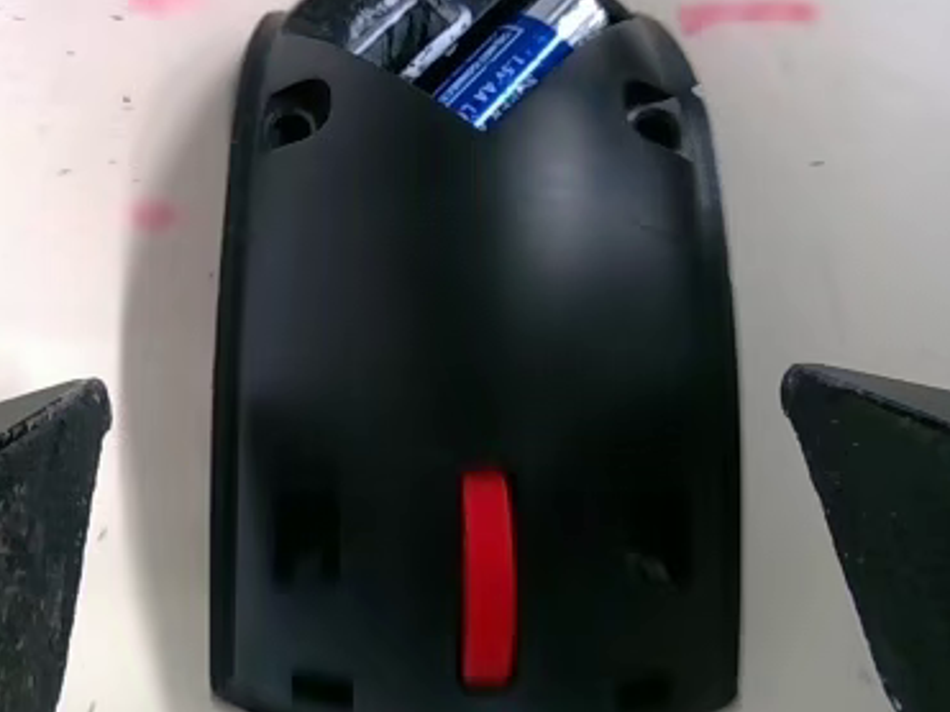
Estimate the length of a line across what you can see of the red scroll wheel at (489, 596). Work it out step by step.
Physical size ≈ 2.1 cm
Edges: (489, 469), (489, 687)
Size in pixels = 687 - 469 = 218 px
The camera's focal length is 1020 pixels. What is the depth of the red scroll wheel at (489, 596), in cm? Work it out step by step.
Distance = focal length * physical size / size in pixels = 1020 * 2.1 / 218 = 9.8 cm
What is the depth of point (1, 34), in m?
0.15
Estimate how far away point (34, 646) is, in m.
0.08
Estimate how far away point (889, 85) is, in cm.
14.6
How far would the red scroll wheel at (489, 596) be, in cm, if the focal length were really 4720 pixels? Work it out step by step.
Distance = focal length * physical size / size in pixels = 4720 * 2.1 / 218 = 45.5 cm
